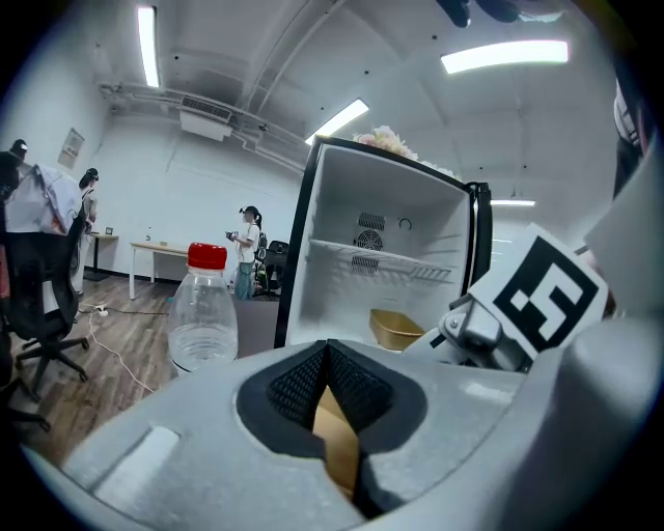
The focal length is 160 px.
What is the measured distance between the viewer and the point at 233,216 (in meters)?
2.668

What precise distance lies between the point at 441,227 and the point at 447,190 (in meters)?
0.113

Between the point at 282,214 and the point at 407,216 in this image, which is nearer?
the point at 407,216

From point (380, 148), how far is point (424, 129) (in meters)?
3.371

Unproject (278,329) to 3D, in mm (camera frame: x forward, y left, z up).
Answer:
(278, 94, -127)

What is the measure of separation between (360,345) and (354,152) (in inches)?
13.36

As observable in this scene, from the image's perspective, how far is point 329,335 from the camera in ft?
1.153

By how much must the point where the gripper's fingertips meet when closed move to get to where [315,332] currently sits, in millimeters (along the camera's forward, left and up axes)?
(245, 37, -114)

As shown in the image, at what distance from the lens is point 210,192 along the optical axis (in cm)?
237.1

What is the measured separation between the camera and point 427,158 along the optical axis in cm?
281.7

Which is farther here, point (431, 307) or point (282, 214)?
point (282, 214)

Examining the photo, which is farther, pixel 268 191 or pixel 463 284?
pixel 268 191

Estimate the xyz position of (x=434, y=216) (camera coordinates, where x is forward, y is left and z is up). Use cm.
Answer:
(41.3, -32.3, 14.1)

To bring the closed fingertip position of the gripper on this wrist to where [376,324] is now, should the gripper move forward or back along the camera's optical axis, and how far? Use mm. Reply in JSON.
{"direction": "forward", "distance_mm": 258}

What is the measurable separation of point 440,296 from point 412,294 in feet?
0.420

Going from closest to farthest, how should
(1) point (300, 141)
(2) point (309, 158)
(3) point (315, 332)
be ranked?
1. (2) point (309, 158)
2. (3) point (315, 332)
3. (1) point (300, 141)

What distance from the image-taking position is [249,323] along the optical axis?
433 millimetres

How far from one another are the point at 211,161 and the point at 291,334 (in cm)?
360.9

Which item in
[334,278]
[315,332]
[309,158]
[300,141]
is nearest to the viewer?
[309,158]

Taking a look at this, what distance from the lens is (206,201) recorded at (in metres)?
2.365

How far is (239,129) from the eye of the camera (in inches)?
84.91

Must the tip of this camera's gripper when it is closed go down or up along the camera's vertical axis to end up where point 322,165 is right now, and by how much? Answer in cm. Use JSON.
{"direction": "up", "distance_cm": 24.5}

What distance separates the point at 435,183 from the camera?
0.305 metres

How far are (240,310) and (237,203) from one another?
9.571 ft

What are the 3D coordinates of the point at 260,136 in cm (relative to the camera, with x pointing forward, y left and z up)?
(244.1, 131.4, 248.4)

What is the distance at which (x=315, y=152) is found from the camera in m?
0.274

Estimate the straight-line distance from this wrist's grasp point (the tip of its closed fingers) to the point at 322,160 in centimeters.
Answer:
30.6
